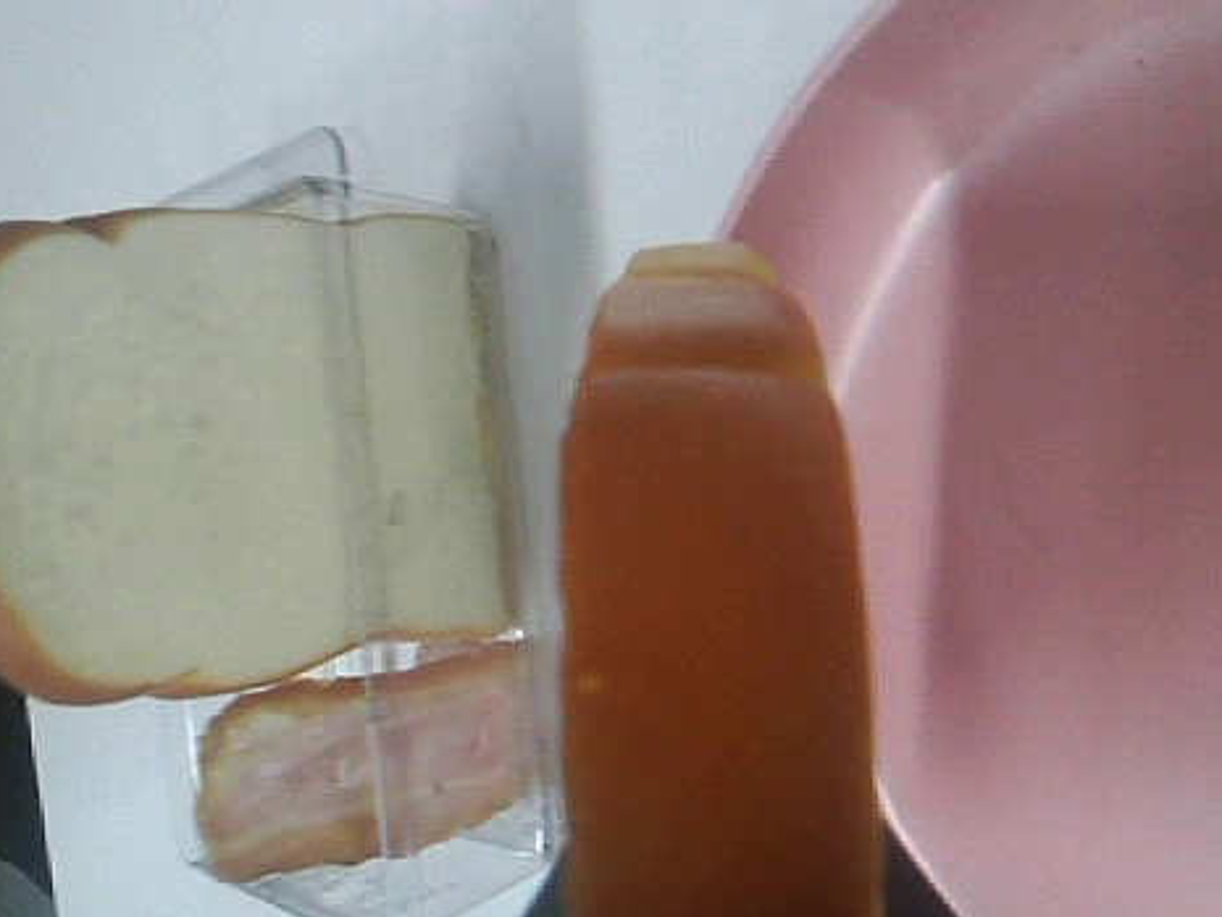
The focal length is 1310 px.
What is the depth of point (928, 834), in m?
0.248
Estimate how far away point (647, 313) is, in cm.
10.0
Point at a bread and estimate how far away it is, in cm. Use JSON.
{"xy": [203, 471], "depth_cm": 27.3}
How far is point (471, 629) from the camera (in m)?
0.330
